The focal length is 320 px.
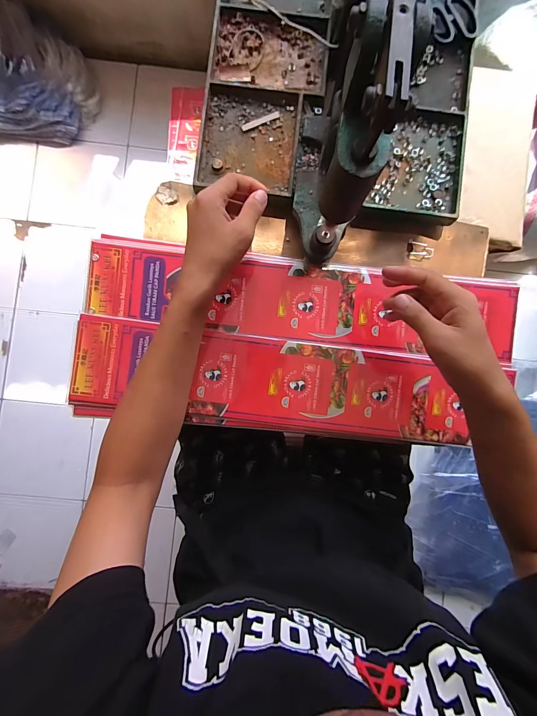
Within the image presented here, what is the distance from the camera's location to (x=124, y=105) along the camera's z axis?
48.81 inches

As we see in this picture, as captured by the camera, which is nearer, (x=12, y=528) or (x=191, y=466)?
(x=191, y=466)

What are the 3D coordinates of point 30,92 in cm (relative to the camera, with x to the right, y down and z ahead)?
(-83.5, -93.4, 111.8)

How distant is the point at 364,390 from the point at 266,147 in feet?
1.169

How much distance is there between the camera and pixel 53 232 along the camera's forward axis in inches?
46.59

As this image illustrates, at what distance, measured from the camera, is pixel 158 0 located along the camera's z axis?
3.314 ft

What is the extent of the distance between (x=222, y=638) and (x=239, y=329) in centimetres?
31.1

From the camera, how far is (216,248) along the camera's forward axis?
321 millimetres

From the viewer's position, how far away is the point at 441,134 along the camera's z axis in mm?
442

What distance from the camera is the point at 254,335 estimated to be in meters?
0.425

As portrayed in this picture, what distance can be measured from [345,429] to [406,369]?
113 mm

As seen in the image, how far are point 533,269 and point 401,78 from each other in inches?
54.88

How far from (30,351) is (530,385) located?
74.64 inches

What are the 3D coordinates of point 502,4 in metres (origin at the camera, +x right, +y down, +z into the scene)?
(0.588, -0.890, 0.801)

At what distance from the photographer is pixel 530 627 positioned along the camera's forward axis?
0.269 metres

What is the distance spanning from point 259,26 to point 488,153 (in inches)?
19.93

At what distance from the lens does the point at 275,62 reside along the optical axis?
44.6cm

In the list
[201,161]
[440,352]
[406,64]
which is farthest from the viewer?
[201,161]

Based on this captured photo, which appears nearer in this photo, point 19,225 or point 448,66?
point 448,66

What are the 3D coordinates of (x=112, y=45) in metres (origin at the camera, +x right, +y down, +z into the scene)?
(-0.592, -1.186, 1.209)

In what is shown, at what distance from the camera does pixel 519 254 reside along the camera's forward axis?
1.128 m

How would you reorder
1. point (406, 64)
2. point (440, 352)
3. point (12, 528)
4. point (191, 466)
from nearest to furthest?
point (406, 64) → point (440, 352) → point (191, 466) → point (12, 528)

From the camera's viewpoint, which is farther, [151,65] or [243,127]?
[151,65]
